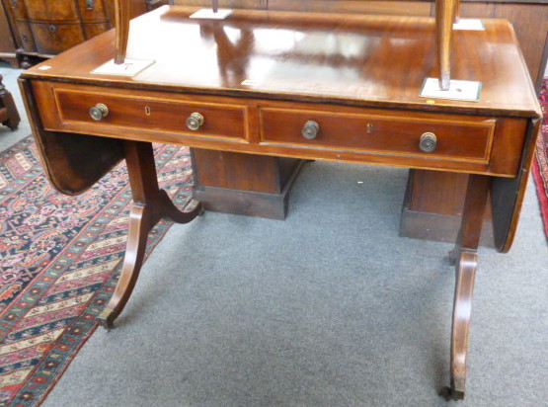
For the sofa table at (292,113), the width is 3.4 ft.
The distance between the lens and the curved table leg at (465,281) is 6.2 ft.
